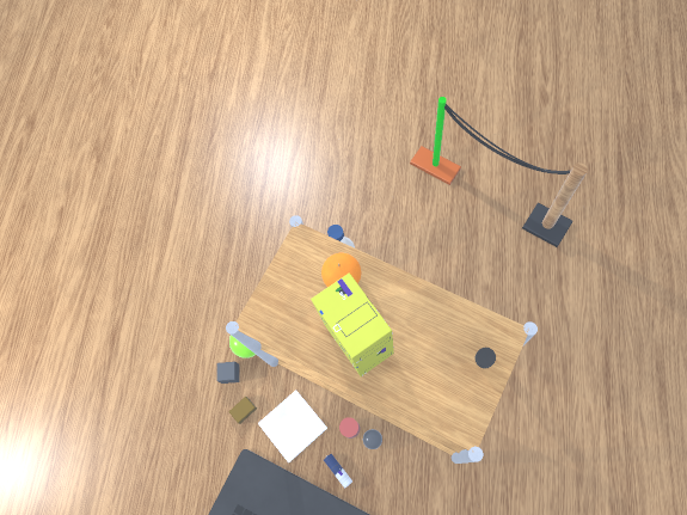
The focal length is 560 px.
Q1. what's the real distance the block near x=243, y=410 to the cap near x=485, y=357
[centimetres] A rough figure will do. Don't use digits.
A1. Fifty-six centimetres.

Q2. what's the real distance the tile near x=292, y=425 to the surface at x=274, y=365
[centimetres] A rough figure will do. Don't use digits.
A2. Thirteen centimetres.

Q3. what's the real distance the surface at x=317, y=428 to the surface at x=428, y=269
[centimetres] A rough figure will do. Don't use digits.
A3. Forty-three centimetres.

Q4. what's the real distance the surface at x=531, y=35 to the surface at x=173, y=164
[centimetres] A rough figure will do. Don't use digits.
A4. Ninety-eight centimetres.

Q5. what's the real distance the surface at x=235, y=167 to the surface at x=204, y=513
[centimetres] A rough figure will do. Don't use digits.
A5. Seventy-nine centimetres.

Q6. Who is nearer to the camera, the block near x=243, y=410 or the cap near x=485, y=357?
A6. The cap.

Q7. Need to know the nearer one: the surface at x=531, y=35 or the tile near x=292, y=425.
A7. The tile near x=292, y=425.

Q8. What distance separates the surface at x=204, y=513 from the camera in centimetres? A rough figure will do. Don't use digits.
A8. One hundred thirteen centimetres.

